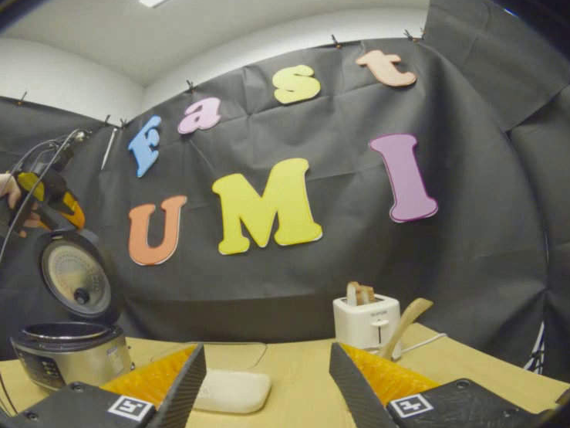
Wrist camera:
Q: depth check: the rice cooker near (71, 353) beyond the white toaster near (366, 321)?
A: Nope
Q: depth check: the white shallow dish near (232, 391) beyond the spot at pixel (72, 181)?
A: Nope
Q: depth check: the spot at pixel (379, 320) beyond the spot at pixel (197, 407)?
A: Yep
